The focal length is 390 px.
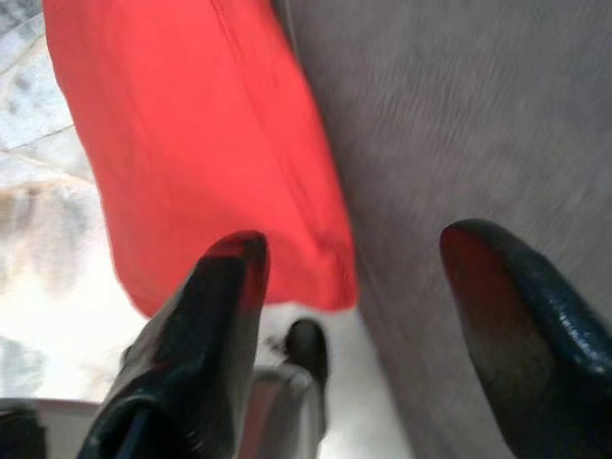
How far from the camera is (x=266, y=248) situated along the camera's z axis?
0.10 metres

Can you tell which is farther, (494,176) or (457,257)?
(494,176)

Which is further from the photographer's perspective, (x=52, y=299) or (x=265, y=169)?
(x=52, y=299)

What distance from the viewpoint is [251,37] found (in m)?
0.24

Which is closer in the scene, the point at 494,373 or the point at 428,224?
the point at 494,373

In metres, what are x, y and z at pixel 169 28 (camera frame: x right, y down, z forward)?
(-0.083, -0.120, 0.239)

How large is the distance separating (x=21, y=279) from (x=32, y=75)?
1.364 ft

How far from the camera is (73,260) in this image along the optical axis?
2.396ft

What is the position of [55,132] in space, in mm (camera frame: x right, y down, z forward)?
(-497, -180, 774)

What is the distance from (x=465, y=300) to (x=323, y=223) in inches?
5.16

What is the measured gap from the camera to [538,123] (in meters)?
0.25

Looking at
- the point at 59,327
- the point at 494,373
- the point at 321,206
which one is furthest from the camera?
the point at 59,327

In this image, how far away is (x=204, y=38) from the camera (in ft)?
0.76

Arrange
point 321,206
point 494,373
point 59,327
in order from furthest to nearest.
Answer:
point 59,327 > point 321,206 > point 494,373

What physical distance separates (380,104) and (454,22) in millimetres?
75

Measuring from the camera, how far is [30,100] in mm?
788

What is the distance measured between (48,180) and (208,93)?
68.8 cm

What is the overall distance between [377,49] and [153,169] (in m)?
0.18

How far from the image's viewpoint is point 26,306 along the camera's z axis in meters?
0.72

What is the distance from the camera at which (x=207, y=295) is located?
6.6 cm

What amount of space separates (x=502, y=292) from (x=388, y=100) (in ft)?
0.70

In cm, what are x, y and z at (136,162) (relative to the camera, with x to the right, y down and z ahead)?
(-12.5, -4.5, 28.9)

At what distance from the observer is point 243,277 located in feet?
0.24
